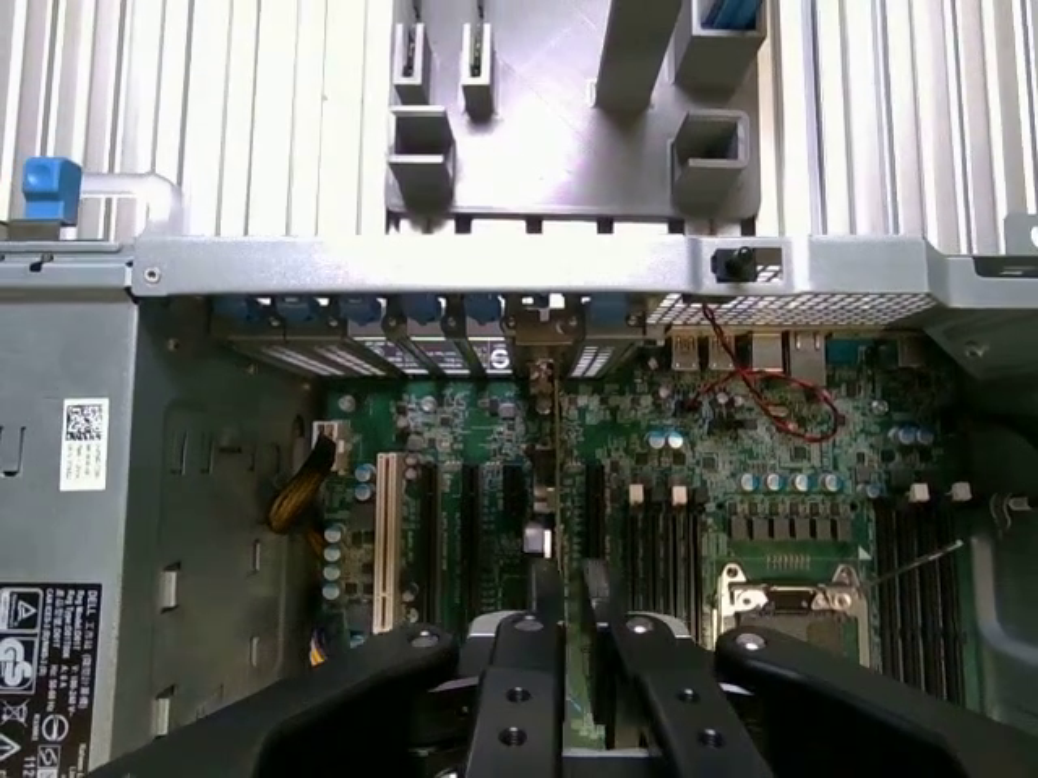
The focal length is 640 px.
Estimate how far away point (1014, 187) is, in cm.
35.3
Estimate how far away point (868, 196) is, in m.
0.356
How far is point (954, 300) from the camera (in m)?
0.190
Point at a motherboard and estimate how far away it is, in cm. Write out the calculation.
Pixel: (737, 514)
Opposite edges: (322, 572), (953, 520)
Size in the image = √((953 - 322)² + (572 - 520)²) = 633 px
True size ≈ 30.9 cm
Depth = focal length · true size / size in the image = 640 · 30.9 / 633 = 31.2 cm
